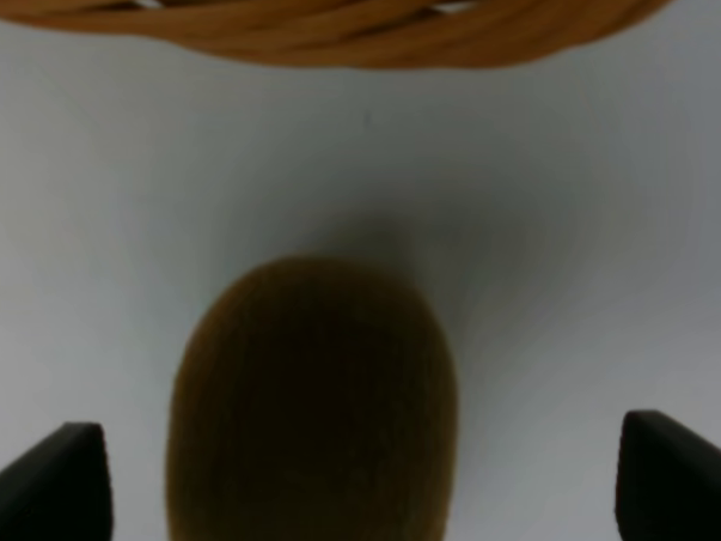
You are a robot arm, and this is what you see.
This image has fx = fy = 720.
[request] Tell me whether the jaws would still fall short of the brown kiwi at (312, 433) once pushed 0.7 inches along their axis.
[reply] no
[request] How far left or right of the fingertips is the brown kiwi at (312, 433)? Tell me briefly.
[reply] For the brown kiwi at (312, 433): 0.3 inches to the left.
